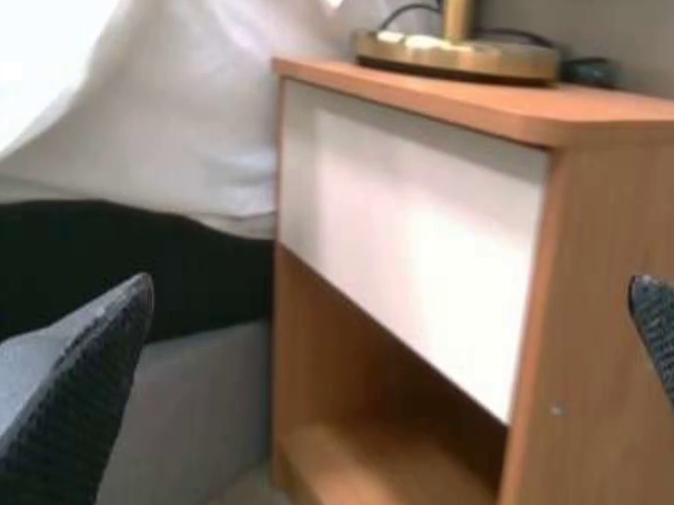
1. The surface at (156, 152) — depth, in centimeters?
57.8 cm
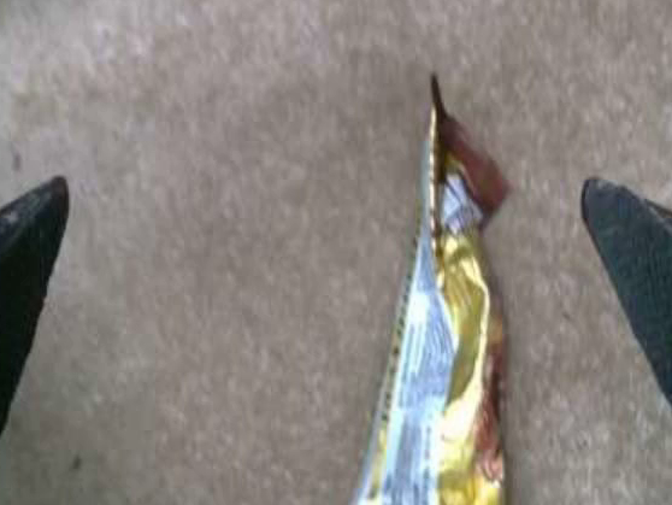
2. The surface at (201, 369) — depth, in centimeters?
28.9 cm
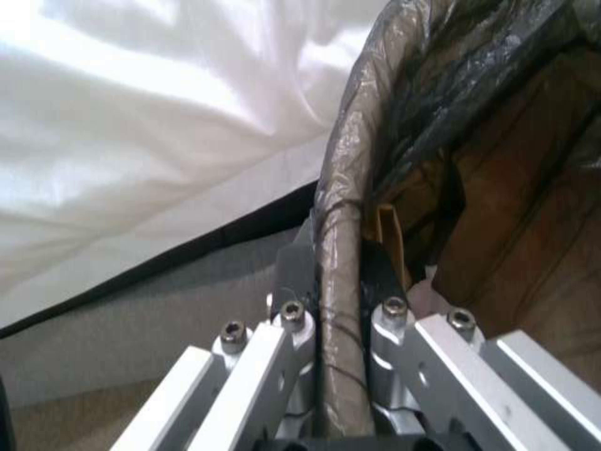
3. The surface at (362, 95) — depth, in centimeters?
11.4 cm
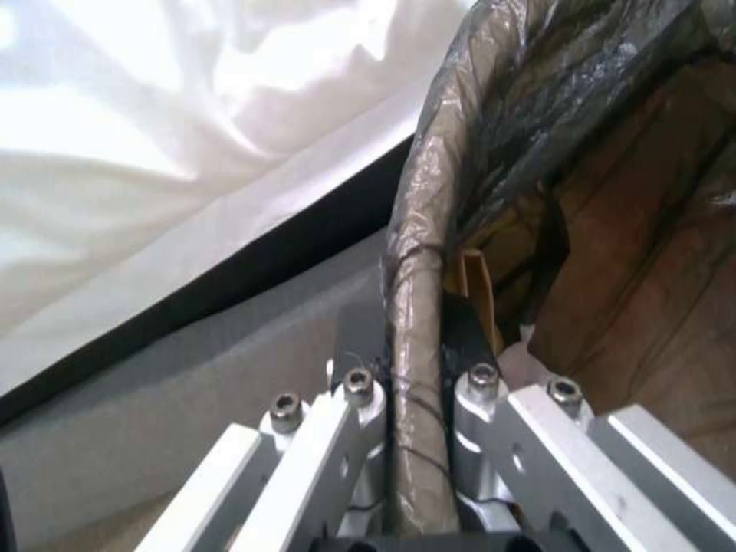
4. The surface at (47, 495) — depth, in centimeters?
41.0 cm
